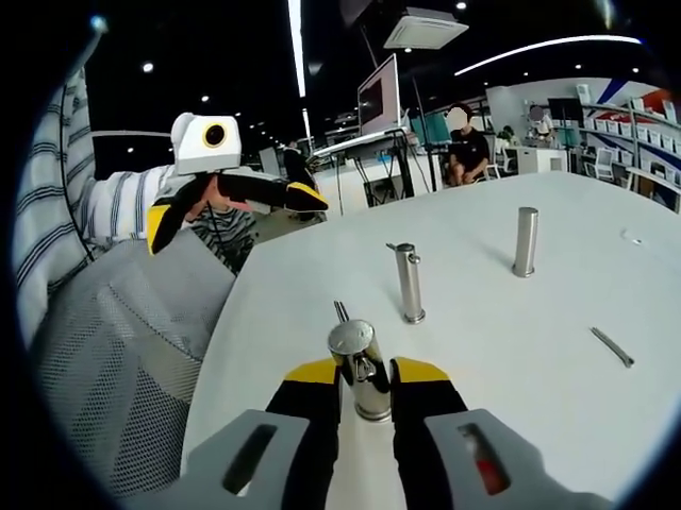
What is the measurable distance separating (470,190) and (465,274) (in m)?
0.382

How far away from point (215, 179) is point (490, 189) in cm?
56.4

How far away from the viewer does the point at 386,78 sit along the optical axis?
1.627ft

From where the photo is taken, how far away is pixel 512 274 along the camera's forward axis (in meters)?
0.182

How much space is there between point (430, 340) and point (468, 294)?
2.41 inches

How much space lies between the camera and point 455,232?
298 mm

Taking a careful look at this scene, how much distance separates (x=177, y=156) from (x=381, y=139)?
0.488 m

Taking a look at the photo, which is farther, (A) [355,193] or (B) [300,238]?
(A) [355,193]

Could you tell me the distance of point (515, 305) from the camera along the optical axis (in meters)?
0.148

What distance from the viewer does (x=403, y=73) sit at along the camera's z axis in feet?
4.495

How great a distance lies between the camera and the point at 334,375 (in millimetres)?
89

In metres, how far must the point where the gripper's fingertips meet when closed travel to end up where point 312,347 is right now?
0.058

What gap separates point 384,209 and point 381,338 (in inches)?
14.24

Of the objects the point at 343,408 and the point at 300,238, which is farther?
the point at 300,238

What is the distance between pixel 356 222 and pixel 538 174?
27.63 inches

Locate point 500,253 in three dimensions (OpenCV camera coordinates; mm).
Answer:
(166, -8, 220)

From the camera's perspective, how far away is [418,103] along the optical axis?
1421 mm

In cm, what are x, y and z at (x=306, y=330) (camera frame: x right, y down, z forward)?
(-4.2, 6.2, 18.8)

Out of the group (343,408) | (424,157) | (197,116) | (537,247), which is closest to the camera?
(343,408)

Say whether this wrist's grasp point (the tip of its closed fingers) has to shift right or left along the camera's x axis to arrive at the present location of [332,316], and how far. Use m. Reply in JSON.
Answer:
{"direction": "left", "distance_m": 0.025}

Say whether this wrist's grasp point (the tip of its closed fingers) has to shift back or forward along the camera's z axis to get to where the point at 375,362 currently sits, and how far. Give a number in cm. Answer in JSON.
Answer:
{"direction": "back", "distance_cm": 4.0}

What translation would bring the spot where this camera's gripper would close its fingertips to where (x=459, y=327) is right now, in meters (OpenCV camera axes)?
(0.073, -0.012, 0.024)

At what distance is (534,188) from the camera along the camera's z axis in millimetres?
422

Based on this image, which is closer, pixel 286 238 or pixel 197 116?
pixel 197 116

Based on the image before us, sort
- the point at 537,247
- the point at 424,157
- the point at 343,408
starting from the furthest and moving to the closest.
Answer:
the point at 424,157, the point at 537,247, the point at 343,408

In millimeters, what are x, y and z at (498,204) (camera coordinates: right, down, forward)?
(278, -109, 365)

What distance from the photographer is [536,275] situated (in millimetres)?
168
